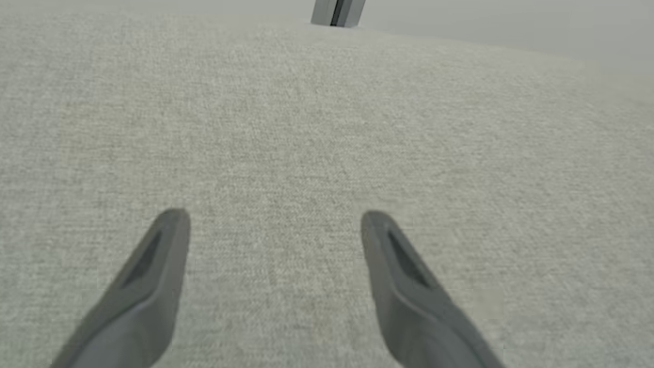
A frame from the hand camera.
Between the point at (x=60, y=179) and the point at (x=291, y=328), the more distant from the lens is the point at (x=60, y=179).
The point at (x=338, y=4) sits 61.8 cm from the camera.
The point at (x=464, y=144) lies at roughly 21.6 cm from the camera.
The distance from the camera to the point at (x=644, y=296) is 16.9 cm.
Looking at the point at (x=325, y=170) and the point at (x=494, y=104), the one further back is the point at (x=494, y=104).
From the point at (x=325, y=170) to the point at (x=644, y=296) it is 12.2 cm.
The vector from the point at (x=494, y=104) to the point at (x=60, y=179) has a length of 21.3 cm.
